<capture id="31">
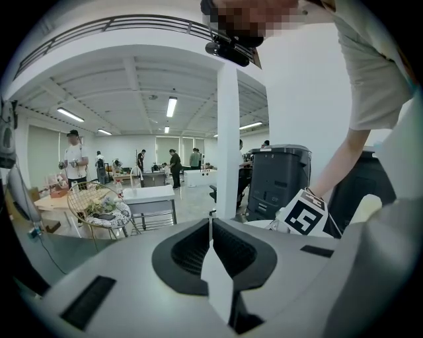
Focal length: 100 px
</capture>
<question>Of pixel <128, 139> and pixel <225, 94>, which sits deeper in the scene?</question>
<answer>Pixel <128, 139>, by depth.</answer>
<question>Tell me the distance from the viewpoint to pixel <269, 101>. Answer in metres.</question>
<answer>About 1.50 metres.</answer>
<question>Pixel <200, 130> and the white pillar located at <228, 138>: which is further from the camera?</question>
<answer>Pixel <200, 130> lies farther out.</answer>
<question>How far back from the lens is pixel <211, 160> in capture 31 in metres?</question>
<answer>I'd say 4.99 metres.</answer>
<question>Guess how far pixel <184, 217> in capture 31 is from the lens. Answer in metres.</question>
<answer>Somewhere near 1.91 metres.</answer>
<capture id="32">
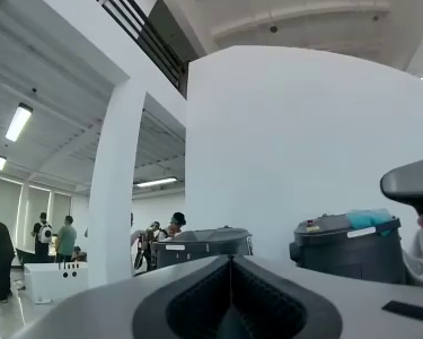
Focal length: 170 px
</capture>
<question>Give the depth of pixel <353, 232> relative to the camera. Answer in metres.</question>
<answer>I'd say 0.54 metres.</answer>
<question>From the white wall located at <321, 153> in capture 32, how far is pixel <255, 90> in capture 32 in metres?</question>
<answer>Roughly 1.13 metres.</answer>
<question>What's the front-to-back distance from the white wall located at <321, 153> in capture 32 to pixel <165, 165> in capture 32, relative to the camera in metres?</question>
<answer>By about 2.42 metres.</answer>
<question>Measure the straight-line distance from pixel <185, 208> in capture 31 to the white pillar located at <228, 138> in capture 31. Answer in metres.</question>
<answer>I'd say 1.86 metres.</answer>
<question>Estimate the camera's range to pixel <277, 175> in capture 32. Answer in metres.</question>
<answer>It's roughly 1.61 metres from the lens.</answer>
